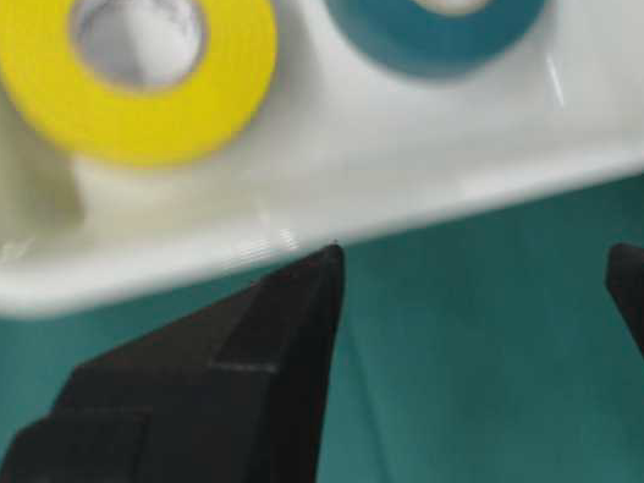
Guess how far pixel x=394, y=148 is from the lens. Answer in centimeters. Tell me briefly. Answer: Depth: 25.3 cm.
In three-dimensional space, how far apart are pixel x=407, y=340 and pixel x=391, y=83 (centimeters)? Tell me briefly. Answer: About 8.2 cm, straight-line.
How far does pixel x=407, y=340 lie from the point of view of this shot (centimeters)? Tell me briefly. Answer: 24.7 cm or so.
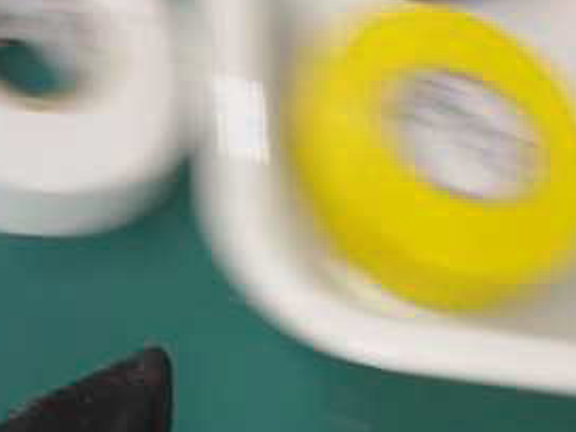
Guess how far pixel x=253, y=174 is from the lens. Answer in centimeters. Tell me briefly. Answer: Depth: 27.2 cm.
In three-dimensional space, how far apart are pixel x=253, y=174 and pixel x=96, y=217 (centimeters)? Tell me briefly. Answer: About 4.6 cm, straight-line.
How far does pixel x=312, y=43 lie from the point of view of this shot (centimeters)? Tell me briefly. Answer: 35.4 cm or so.
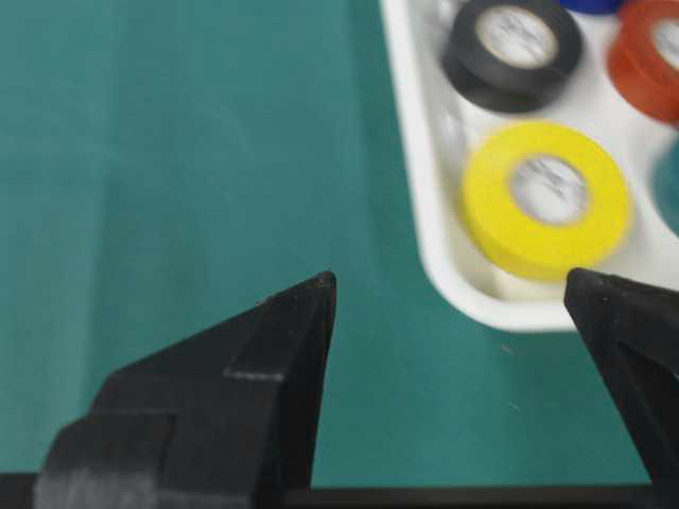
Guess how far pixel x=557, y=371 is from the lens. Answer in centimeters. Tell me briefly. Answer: Depth: 29.6 cm.
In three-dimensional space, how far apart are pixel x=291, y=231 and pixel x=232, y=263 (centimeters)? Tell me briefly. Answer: About 3.0 cm, straight-line.
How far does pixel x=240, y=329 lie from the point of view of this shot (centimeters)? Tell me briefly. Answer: 10.9 cm or so.
